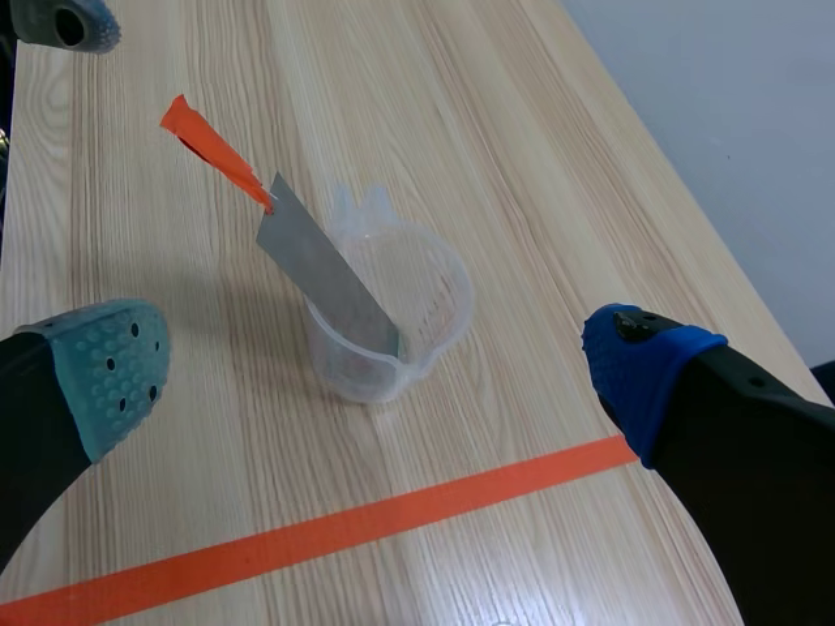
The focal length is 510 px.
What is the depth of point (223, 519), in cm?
27.2
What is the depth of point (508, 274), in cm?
41.6
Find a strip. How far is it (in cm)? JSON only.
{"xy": [97, 600], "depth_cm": 24.1}
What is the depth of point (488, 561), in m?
0.30
